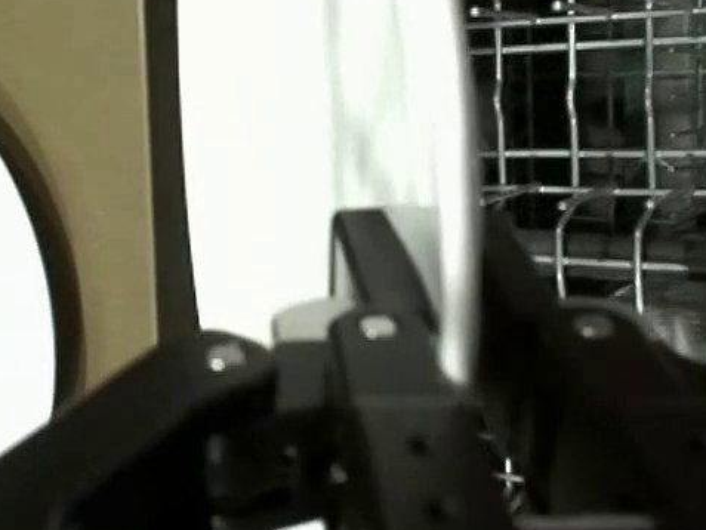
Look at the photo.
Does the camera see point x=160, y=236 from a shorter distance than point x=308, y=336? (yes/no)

No

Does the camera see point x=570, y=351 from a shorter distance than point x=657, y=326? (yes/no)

Yes

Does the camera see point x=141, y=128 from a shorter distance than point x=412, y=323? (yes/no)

No

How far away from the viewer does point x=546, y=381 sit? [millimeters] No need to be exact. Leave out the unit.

135

